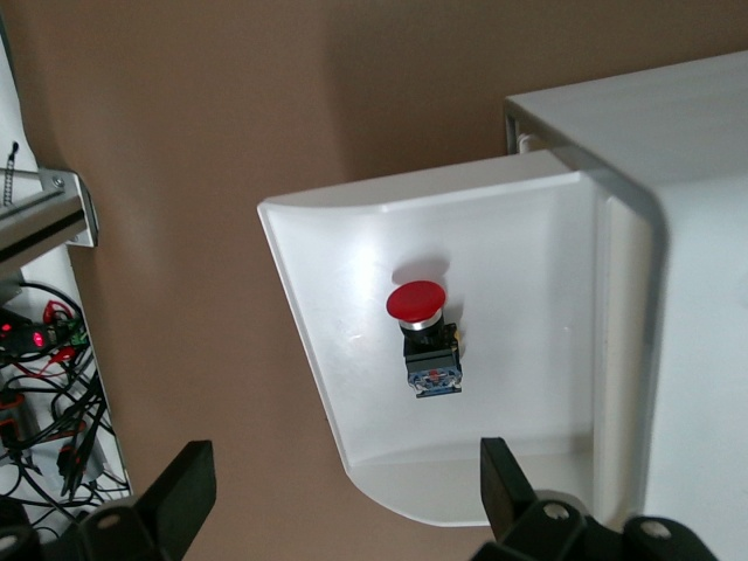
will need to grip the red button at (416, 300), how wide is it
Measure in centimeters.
about 3.9 centimetres
